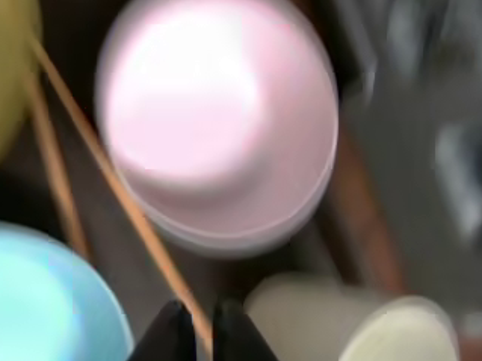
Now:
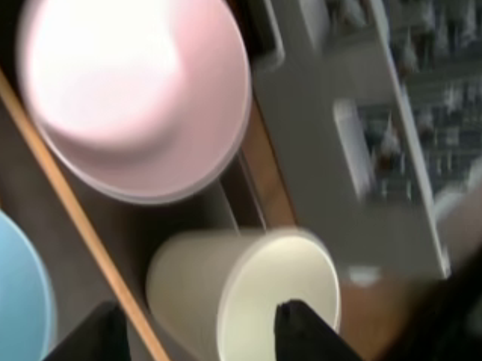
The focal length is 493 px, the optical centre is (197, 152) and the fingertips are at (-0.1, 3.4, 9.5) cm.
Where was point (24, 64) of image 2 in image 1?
[105, 109]
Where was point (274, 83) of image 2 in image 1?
[367, 115]
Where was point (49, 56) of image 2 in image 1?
[131, 101]
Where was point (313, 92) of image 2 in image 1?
[411, 122]
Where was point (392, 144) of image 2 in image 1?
out of view
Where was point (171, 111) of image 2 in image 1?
[255, 152]
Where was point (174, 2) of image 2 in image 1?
[255, 37]
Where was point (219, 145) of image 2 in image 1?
[307, 186]
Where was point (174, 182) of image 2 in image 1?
[261, 223]
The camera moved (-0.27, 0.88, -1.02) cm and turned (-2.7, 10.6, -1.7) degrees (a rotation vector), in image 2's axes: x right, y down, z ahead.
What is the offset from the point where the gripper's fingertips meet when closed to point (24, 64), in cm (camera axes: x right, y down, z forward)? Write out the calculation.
In image 1: (105, 109)
Lens distortion: small
Without the rotation = (105, 109) rotated by (2.7, -10.6, 1.7) degrees = (7, 78)
Disparity in x = 7 − 24 = -17 px
Pixels from centre = 7 − 197 = -190 px
Depth = (focal length × move right − pixels from centre × move ahead) ÷ disparity = (493 × (-0.27) − (-190) × (-1.02)) ÷ (-17) = (-133.11 − 193.8) ÷ (-17) = -326.91 ÷ (-17) = 19.2 cm
Right of the camera = (x − centre x) × depth ÷ focal length = (24 − 197) × 19.2 ÷ 493 = -6.7 cm
Down from the camera = (y − centre y) × depth ÷ focal length = (64 − 152) × 19.2 ÷ 493 = -3.4 cm
From the fingertips = (right, down, depth) − fingertips = (-6.7, -3.4, 19.2) − (-0.1, 3.4, 9.5) = (-6.6, -6.8, 9.7) cm
If I closed now, would that point be between the fingertips? no
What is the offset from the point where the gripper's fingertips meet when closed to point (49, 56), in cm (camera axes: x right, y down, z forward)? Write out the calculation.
In image 1: (131, 101)
Lens distortion: small, but the parallax is too slight for a reliable depth
Depth ≈ 24.2 cm
Right of the camera = (x − centre x) × depth ÷ focal length = (49 − 197) × 24.2 ÷ 493 = -7.3 cm
Down from the camera = (y − centre y) × depth ÷ focal length = (56 − 152) × 24.2 ÷ 493 = -4.7 cm
From the fingertips = (right, down, depth) − fingertips = (-7.3, -4.7, 24.2) − (-0.1, 3.4, 9.5) = (-7.2, -8.1, 14.7) cm
If I closed now, would that point be between the fingertips? no
